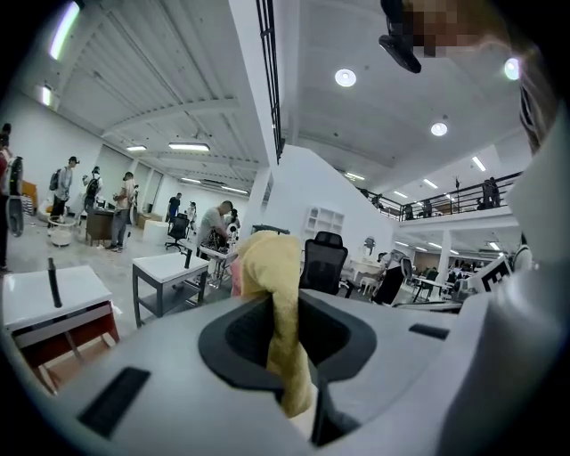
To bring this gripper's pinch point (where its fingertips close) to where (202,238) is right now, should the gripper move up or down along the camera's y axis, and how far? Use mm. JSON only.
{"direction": "down", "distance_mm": 191}

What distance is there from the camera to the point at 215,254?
180.9 centimetres

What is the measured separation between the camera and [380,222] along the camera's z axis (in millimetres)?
3627

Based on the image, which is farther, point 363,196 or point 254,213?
point 363,196

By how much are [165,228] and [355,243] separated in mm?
5674

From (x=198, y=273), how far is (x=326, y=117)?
21.581ft

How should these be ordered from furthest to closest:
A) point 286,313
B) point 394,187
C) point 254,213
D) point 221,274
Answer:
point 394,187, point 254,213, point 221,274, point 286,313

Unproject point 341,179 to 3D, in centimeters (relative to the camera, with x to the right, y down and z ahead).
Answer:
(178.8, -135.3, 379.6)

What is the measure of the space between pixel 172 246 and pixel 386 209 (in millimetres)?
8780

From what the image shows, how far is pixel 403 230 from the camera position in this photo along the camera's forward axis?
188.16 inches

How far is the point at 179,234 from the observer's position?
359.4 centimetres

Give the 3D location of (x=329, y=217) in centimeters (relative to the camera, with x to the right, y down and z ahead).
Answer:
(127.7, -15.6, 352.8)

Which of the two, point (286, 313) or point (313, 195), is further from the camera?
point (313, 195)

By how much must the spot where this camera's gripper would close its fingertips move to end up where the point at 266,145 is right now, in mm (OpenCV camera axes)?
(-305, -1462, 2093)

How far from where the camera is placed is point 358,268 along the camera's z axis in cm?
318.5

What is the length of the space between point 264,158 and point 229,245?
1848 millimetres

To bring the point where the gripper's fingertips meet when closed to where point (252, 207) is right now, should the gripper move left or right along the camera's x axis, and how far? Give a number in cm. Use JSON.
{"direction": "left", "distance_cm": 67.0}

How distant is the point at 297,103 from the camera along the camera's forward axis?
3.638 meters

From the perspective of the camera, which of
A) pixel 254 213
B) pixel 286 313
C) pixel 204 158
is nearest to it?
pixel 286 313

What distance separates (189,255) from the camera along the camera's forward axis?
1.061 m

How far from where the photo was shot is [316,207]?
3.590 m

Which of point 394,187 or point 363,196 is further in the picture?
point 394,187

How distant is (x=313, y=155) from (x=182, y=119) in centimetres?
360.9

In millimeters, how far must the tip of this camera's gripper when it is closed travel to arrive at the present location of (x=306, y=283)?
1510

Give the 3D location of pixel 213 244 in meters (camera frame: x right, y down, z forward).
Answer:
(-1.102, 0.333, 1.952)

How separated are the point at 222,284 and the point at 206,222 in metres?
1.068

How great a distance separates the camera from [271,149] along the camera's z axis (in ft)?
8.433
